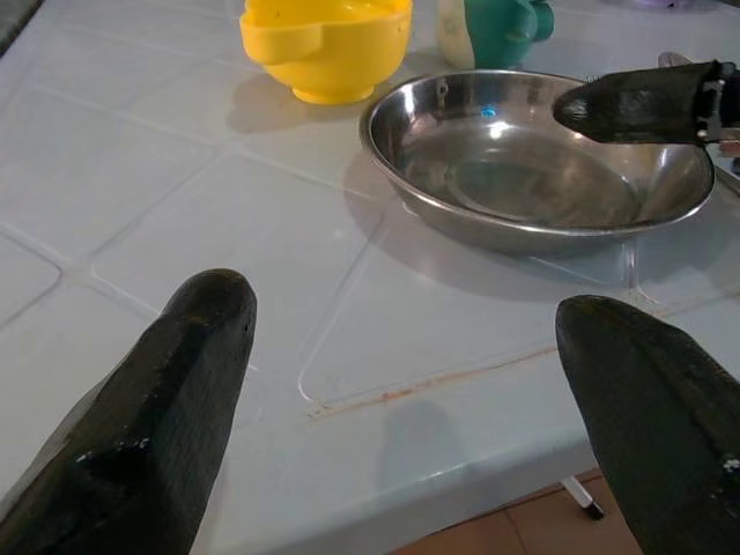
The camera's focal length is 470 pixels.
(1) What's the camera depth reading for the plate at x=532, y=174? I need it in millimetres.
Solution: 252 mm.
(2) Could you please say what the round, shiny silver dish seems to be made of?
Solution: Metal, likely stainless steel
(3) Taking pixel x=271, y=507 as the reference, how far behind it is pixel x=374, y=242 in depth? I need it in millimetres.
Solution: 84 mm.
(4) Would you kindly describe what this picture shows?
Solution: A robot's dark gripper fingers reach over a white tiled-pattern table holding a shiny round metal dish, a yellow bowl and a green and cream cup-like object.
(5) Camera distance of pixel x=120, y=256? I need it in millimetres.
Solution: 203 mm.
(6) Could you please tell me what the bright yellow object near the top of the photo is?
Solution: A yellow bowl
